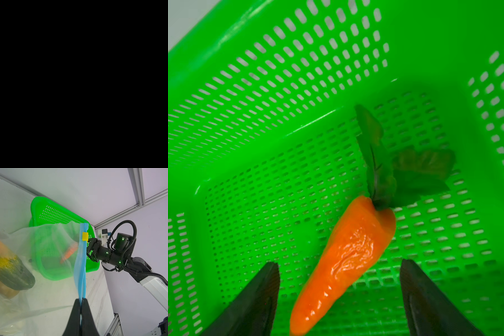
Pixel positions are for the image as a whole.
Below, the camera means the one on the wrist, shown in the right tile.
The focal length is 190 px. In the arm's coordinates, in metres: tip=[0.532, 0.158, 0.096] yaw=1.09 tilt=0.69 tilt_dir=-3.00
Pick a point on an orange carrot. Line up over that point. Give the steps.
Orange carrot: at (345, 255)
Going straight down, the gripper lands at: (362, 242)
Error right in the image: about -0.013 m
Error up in the image: about -0.010 m
Image right, in the arm's axes = (cos(yaw), sin(yaw)) = (cos(1.09), sin(1.09)) = (0.462, 0.887)
Image up, in the arm's axes = (-sin(yaw), cos(yaw)) = (-0.887, 0.462)
Move = error right * image right + error up * image up = -0.013 * (0.462, 0.887) + (-0.010) * (-0.887, 0.462) = (0.003, -0.016) m
New position = tip + move = (0.532, 0.158) + (0.003, -0.016) = (0.535, 0.142) m
Distance to move = sqrt(0.003^2 + (-0.016)^2) = 0.016 m
Lined up before moving (within 0.02 m)? 0.016 < 0.02, so yes
